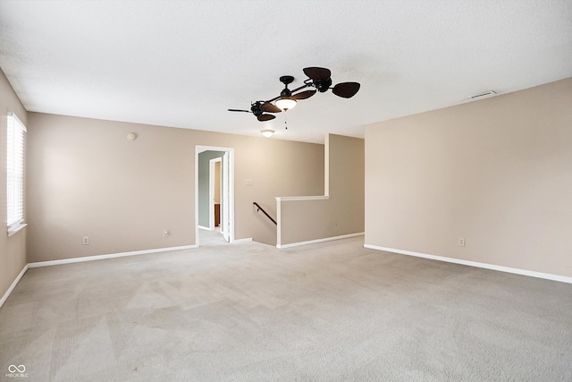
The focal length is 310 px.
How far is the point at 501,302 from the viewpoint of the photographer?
3.07 meters

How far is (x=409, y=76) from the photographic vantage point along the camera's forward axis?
341 centimetres

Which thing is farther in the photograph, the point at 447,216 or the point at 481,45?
the point at 447,216

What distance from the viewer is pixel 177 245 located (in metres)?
6.00

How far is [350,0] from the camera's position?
202cm

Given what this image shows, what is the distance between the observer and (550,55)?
9.58 feet

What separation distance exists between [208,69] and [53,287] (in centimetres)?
319

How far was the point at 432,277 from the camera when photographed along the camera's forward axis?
13.0 ft

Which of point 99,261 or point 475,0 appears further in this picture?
point 99,261

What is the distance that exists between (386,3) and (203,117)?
12.4ft

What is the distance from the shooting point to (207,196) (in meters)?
8.75

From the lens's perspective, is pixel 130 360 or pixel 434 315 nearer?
pixel 130 360

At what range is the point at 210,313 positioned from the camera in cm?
289

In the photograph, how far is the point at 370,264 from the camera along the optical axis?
15.3 feet

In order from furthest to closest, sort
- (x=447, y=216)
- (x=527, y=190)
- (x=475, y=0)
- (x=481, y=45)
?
1. (x=447, y=216)
2. (x=527, y=190)
3. (x=481, y=45)
4. (x=475, y=0)

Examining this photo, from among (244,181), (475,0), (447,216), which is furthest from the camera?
(244,181)

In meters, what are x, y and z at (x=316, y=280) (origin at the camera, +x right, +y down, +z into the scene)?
(0.39, 1.13, 3.88)

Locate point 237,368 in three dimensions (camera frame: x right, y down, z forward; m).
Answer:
(-0.32, 1.16, 2.01)

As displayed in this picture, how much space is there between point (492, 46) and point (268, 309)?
316cm

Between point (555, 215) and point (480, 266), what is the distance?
114 centimetres

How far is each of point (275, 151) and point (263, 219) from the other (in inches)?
65.6

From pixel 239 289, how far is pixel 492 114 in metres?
4.13

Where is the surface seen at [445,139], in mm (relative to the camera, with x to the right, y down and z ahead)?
(2502, -813, 4793)
